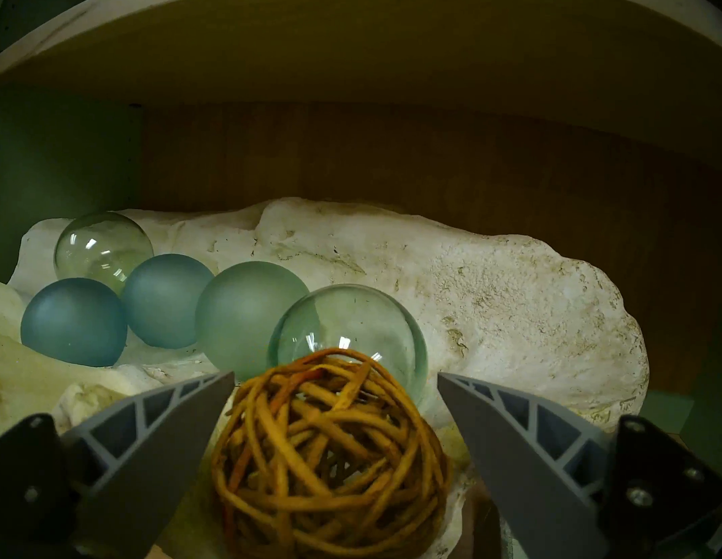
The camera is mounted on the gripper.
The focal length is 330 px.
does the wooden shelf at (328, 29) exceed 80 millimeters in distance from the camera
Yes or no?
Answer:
yes
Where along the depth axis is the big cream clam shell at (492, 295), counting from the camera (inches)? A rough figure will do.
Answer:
9 inches
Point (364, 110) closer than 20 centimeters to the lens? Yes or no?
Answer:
no
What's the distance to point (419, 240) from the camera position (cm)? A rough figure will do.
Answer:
27 centimeters
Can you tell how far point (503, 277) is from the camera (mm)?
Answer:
218 millimeters
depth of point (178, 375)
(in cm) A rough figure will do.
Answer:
25 centimeters
